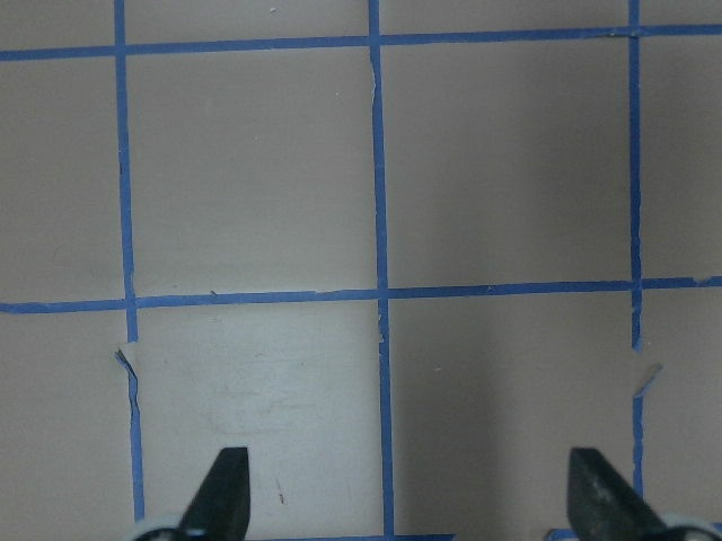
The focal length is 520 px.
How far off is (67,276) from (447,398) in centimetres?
38.2

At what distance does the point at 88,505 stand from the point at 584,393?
0.492 meters

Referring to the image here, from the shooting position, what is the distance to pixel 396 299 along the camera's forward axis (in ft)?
1.633

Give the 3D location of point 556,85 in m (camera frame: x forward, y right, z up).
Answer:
(0.491, 0.180, 0.174)

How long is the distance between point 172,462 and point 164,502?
4.0 cm

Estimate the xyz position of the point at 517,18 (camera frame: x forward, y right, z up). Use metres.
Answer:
(0.490, 0.142, 0.236)

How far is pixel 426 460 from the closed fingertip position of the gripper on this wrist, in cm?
36.7

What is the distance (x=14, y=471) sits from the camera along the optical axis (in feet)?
1.652

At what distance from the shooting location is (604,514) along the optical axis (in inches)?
4.84

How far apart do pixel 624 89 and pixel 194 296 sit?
1.484 ft

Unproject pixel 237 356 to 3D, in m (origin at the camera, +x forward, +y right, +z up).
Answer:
(0.500, -0.123, -0.084)

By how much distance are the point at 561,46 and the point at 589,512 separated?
467mm

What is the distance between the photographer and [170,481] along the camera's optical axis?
0.504 meters

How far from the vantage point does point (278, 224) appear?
1.626 ft

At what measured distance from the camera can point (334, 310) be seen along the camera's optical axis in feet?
1.634

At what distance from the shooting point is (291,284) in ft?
1.632

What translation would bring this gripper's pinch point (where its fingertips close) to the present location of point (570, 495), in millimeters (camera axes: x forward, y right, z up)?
(-17, 44, -4)

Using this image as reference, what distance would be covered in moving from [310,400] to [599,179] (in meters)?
0.346

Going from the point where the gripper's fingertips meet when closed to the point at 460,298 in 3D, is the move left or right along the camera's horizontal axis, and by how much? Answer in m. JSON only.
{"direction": "right", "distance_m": 0.079}

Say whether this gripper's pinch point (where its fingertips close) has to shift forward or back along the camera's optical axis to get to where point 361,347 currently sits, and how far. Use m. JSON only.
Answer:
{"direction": "forward", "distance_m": 0.339}

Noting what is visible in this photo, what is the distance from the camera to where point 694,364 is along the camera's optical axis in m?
0.499

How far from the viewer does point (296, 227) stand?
0.496 meters
